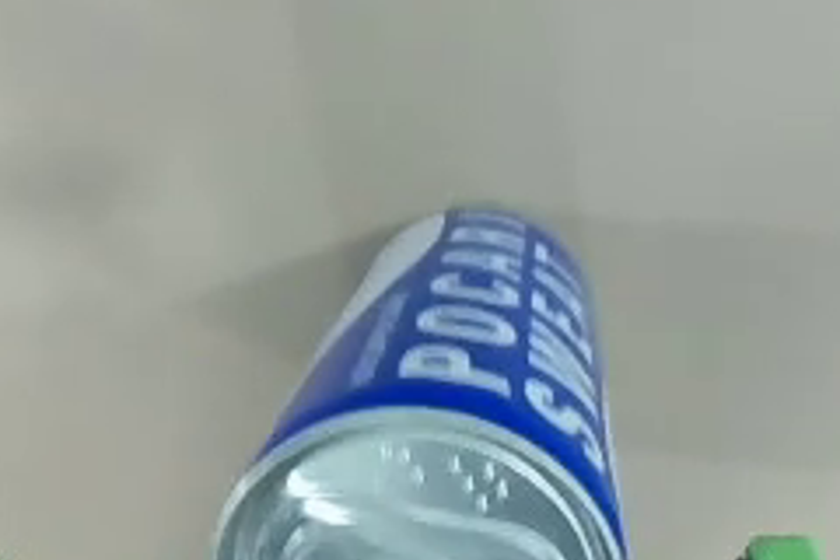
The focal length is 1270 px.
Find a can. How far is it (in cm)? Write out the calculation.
Pixel: (421, 544)
Endpoints: (232, 497), (617, 497)
Span in pixels = 617 - 232 = 385 px
Physical span: about 4.7 cm
Depth = focal length * physical span / span in pixels = 1270 * 4.7 / 385 = 15.5 cm
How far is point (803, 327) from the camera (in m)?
0.27
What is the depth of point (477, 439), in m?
0.15
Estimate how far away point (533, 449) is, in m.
0.15
